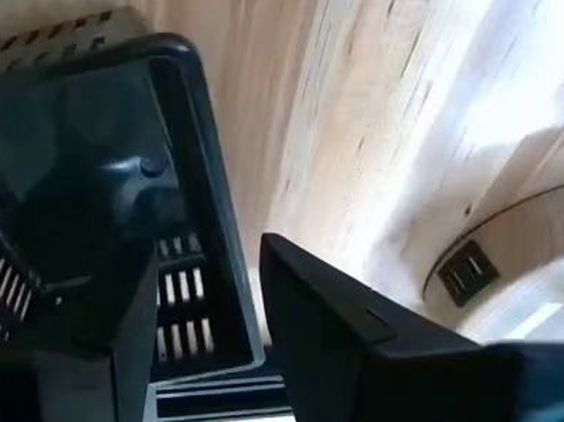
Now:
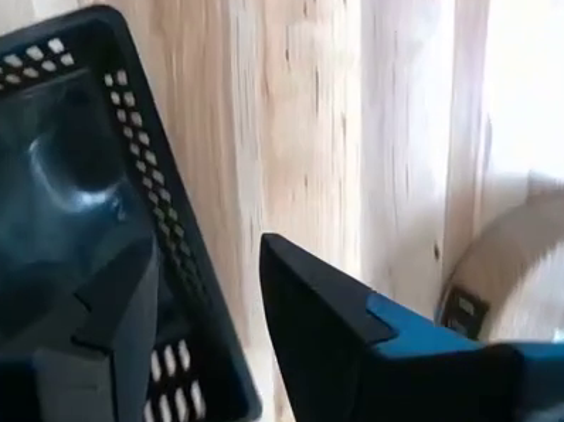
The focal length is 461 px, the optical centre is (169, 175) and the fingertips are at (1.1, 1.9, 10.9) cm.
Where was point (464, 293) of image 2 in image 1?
[477, 250]
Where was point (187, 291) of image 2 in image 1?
[207, 221]
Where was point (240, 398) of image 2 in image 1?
[246, 354]
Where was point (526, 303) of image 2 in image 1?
[538, 279]
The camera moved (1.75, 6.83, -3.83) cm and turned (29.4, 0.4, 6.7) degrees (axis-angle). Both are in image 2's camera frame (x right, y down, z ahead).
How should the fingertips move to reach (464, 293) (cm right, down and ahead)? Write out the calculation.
Match in image 1: (477, 250)
Lens distortion: small
Corrected for the turn = (477, 250) rotated by (-29.4, -0.4, -6.7) degrees = (567, 490)
Parallax in y = 490 − 293 = 197 px
Pixels from centre = 490 − 175 = 315 px
Depth = (focal length × move down − pixels from centre × move ahead) / parallax = (461 × 6.83 − 315 × (-3.83)) / 197 = (3148.63 − (-1206.45)) / 197 = 4355.08 / 197 = 22.1 cm
Right of the camera ≈ 14.3 cm
Down from the camera ≈ 5.7 cm
From the fingertips = (right, down, depth) − fingertips = (14.3, 5.7, 22.1) − (1.1, 1.9, 10.9) = (13.2, 3.8, 11.2) cm
Would the fingertips close on that exact spot? no
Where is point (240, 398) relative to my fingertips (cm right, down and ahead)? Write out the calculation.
Match in image 1: (246, 354)
Lens distortion: small
Corrected for the turn = (246, 354) rotated by (-29.4, -0.4, -6.7) degrees = (325, 717)
Parallax in y = 717 − 398 = 319 px
Pixels from centre = 717 − 175 = 542 px
Depth = (focal length × move down − pixels from centre × move ahead) / parallax = (461 × 6.83 − 542 × (-3.83)) / 319 = (3148.63 − (-2075.86)) / 319 = 5224.49 / 319 = 16.4 cm
Right of the camera = (x − centre x) × depth / focal length = (240 − 169) × 16.4 / 461 = 2.5 cm
Down from the camera = (y − centre y) × depth / focal length = (398 − 175) × 16.4 / 461 = 7.9 cm
From the fingertips = (right, down, depth) − fingertips = (2.5, 7.9, 16.4) − (1.1, 1.9, 10.9) = (1.4, 6.0, 5.5) cm
Would the fingertips close on that exact spot? no
